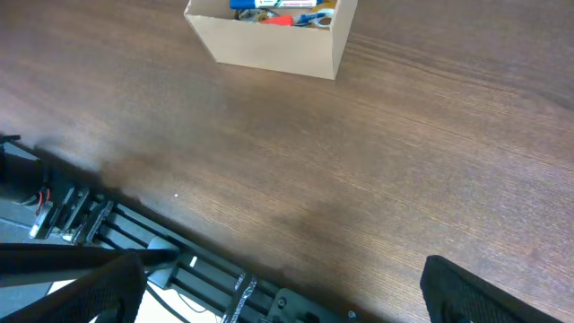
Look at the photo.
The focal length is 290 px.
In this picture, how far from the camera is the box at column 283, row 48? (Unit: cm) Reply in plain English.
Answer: The z-distance from the camera to the box is 36.5 cm.
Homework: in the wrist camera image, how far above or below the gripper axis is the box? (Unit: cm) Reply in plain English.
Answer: The gripper's vertical error to the box, expressed in its own frame, is 4.7 cm up.
